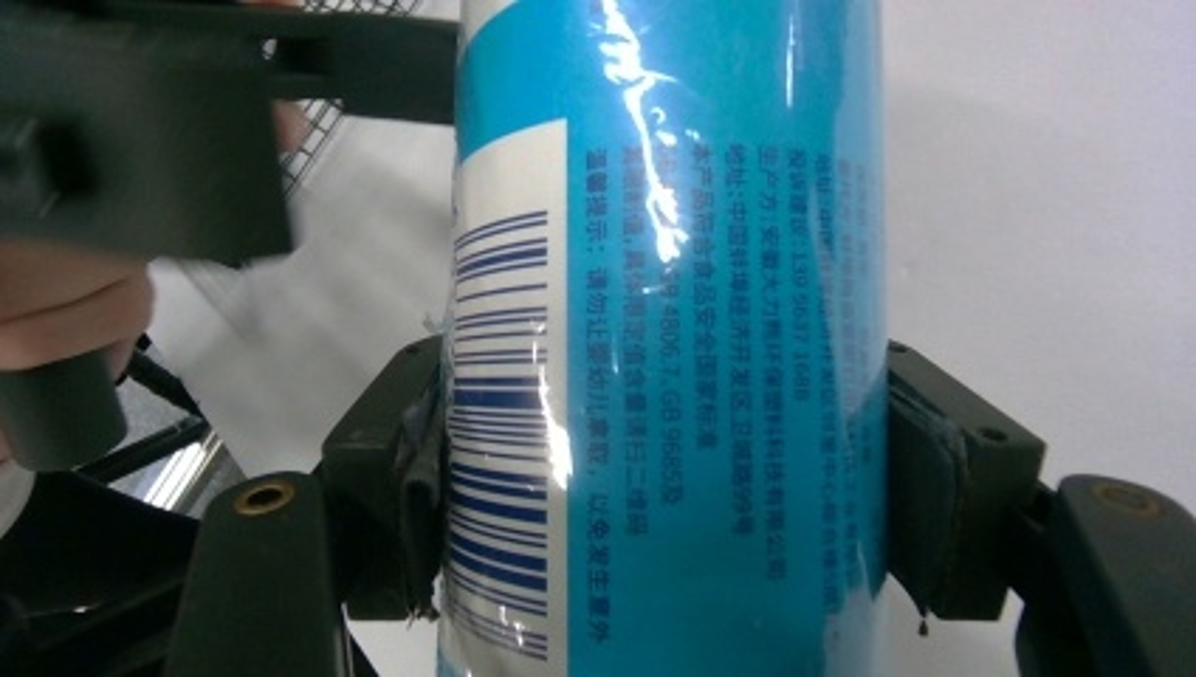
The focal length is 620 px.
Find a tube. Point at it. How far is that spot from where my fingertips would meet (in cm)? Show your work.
Where the fingertips would meet: pixel (645, 373), depth ~ 11.2 cm
Tube: pixel (664, 351), depth ~ 6.2 cm
Forward = object depth - fingertip depth = 6.2 - 11.2 = -5.0 cm
Right of the fingertips ~ -0.2 cm
Down from the fingertips ~ -0.5 cm
Distance = sqrt(forward**2 + right**2 + down**2) = sqrt((-5.0)**2 + (-0.2)**2 + (-0.5)**2) = 5.0 cm
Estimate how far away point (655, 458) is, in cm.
6.2
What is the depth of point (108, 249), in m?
0.065
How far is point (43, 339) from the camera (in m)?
0.137
